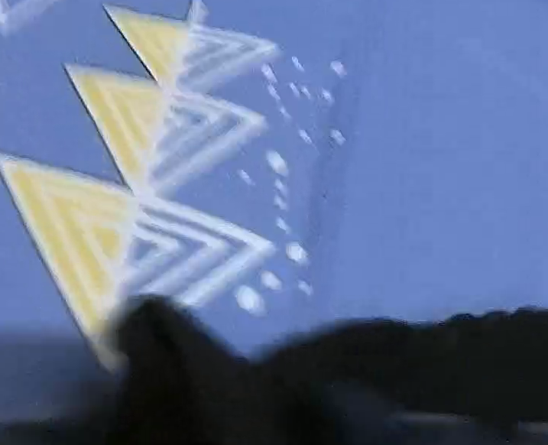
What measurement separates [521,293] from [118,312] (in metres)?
0.151

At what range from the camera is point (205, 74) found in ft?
0.663

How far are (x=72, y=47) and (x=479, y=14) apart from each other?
196 mm

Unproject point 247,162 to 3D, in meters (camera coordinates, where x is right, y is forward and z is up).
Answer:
(-0.009, 0.193, 0.020)

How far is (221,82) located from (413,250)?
92mm

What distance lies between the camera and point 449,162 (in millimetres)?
219

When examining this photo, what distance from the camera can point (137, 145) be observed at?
0.184m

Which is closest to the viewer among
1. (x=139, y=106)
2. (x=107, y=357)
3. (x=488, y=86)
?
(x=107, y=357)

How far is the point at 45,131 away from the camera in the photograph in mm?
177

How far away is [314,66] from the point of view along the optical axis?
21.8 cm

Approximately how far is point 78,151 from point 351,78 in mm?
110

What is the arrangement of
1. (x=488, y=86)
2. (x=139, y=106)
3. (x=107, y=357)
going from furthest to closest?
(x=488, y=86)
(x=139, y=106)
(x=107, y=357)

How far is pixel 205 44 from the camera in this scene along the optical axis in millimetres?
207

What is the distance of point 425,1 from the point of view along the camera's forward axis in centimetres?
25.4

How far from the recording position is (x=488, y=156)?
22.7 centimetres

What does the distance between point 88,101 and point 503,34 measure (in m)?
0.204

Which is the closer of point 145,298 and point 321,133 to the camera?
point 145,298

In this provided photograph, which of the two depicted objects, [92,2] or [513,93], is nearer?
[92,2]

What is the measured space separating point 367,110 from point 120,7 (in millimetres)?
104

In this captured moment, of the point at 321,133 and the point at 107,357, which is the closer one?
the point at 107,357

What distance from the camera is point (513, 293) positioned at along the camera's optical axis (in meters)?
0.206

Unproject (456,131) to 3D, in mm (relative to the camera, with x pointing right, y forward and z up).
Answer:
(76, 227, 38)

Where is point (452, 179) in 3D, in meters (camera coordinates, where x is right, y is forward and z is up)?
(0.071, 0.217, 0.017)
